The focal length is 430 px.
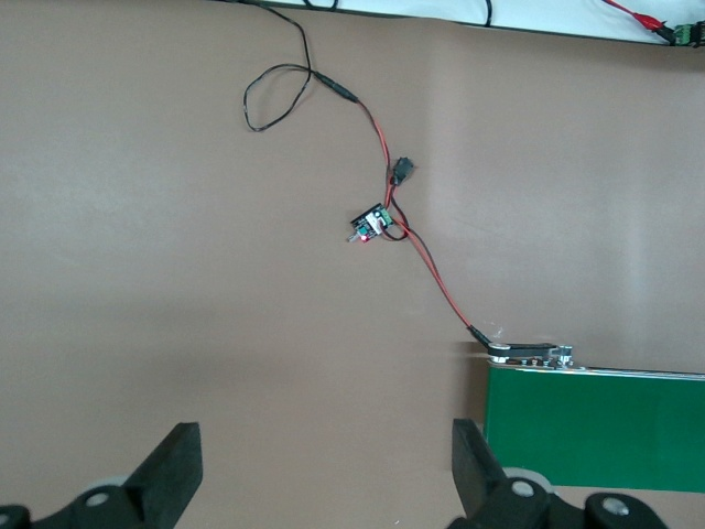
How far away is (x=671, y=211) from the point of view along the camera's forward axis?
0.610 meters

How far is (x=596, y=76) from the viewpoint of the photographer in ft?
1.966

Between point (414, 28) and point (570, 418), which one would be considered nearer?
point (570, 418)

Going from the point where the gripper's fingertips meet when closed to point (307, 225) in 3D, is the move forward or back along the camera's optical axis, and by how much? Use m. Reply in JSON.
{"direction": "forward", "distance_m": 0.430}

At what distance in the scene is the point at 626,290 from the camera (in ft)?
2.007

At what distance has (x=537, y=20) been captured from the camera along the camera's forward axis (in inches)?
23.28

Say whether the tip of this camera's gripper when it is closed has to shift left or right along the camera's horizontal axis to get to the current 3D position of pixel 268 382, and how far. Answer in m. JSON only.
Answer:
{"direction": "left", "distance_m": 0.114}

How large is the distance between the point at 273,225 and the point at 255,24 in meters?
0.275

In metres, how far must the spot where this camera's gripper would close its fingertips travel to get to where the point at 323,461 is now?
0.492

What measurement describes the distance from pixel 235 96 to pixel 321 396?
0.433 meters

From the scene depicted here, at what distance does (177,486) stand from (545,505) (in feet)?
0.343

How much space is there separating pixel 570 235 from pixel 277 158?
16.85 inches

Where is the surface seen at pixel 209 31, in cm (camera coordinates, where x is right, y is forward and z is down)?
(-20.0, 57.8, -32.5)

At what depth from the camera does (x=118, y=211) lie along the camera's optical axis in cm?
58.4

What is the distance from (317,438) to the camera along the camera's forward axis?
1.987 ft

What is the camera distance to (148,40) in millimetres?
576

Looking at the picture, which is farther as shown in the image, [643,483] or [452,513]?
[452,513]

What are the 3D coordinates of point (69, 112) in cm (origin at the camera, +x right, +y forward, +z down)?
(-39.0, 57.7, -21.3)

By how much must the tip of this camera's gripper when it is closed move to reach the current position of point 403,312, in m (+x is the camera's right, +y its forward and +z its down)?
(0.077, 0.439, -0.001)

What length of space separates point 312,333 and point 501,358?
0.255 m

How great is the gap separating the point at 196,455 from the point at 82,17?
26.19 inches

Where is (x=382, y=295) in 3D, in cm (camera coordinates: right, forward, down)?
(3.7, 60.1, 3.7)

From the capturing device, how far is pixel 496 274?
0.605 metres

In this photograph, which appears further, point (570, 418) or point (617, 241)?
point (617, 241)

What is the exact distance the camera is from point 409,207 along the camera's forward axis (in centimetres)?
59.8
